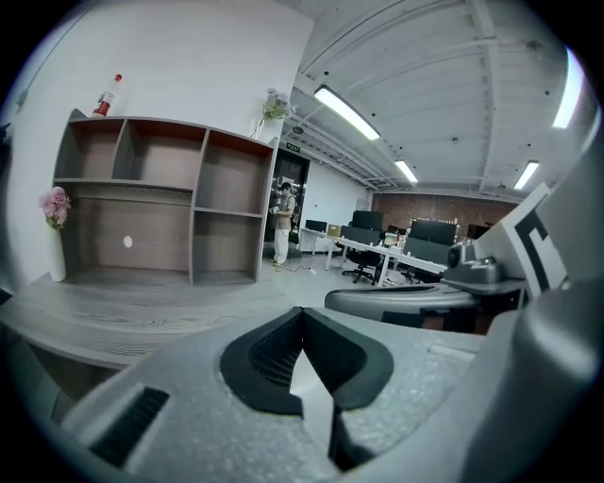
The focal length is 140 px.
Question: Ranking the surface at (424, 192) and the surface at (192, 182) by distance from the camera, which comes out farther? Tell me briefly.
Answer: Probably the surface at (424, 192).

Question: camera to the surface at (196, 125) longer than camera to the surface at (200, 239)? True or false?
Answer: False

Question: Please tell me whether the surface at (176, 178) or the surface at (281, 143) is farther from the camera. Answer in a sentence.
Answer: The surface at (281, 143) is deeper.

